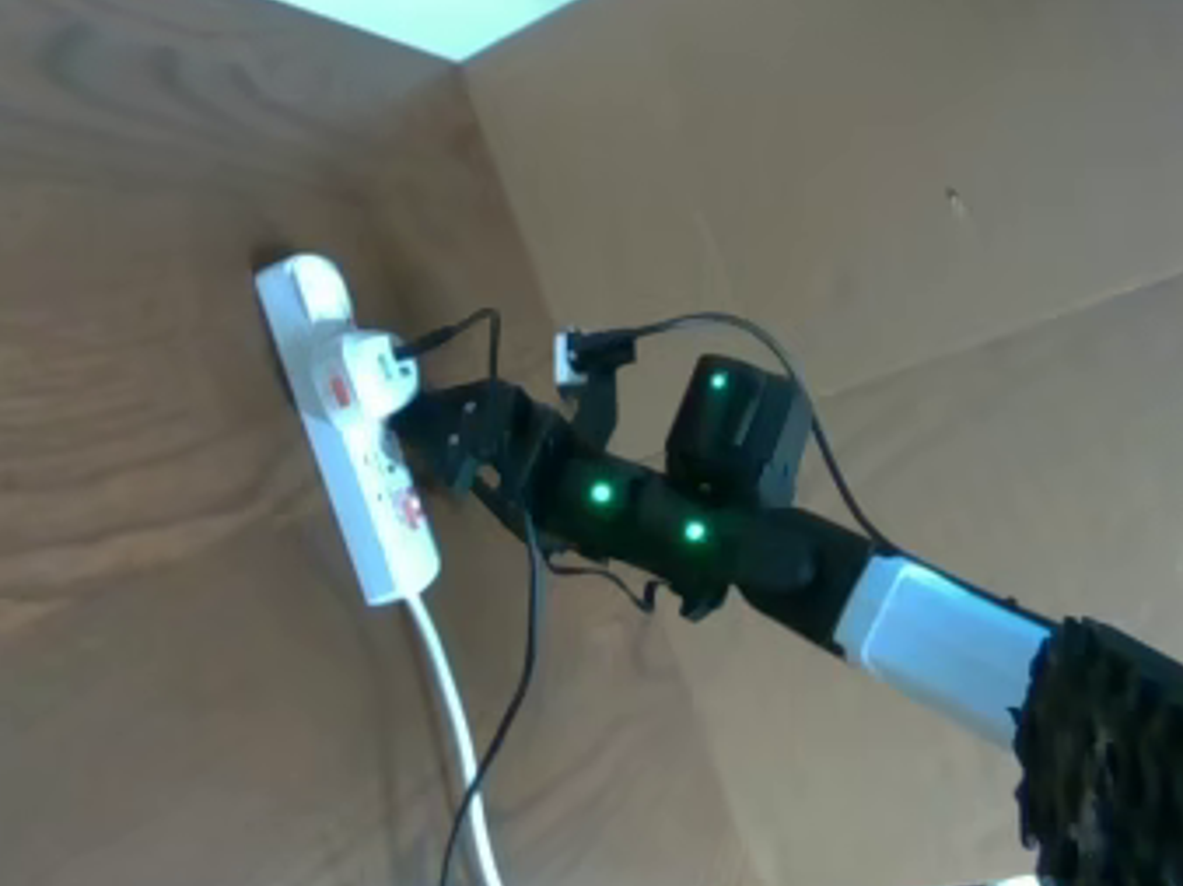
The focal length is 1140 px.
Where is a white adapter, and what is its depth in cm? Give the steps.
Pixel: (355, 383)
Edge pixels: (310, 258), (426, 581)
Apparent size = sqrt((426 - 310)^2 + (581 - 258)^2) = 343 px
Actual size ≈ 20.0 cm
Distance = focal length * actual size / apparent size = 1140 * 20.0 / 343 = 66.5 cm
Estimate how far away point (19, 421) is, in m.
0.48
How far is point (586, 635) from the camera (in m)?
0.88
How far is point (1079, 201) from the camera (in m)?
0.85
